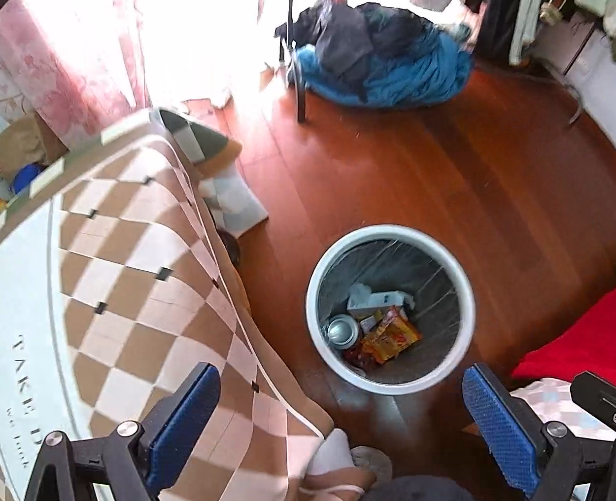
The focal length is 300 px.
**what's the gap in depth from point 431,332 to point 303,298
I need it in millimeters.**
206 mm.

**what's the gap in depth from point 467,339 to point 564,117
I need it in millimeters.**
629 mm.

**what's the gap in depth from point 443,389 to point 248,113
I need it in millimeters.**
356 mm.

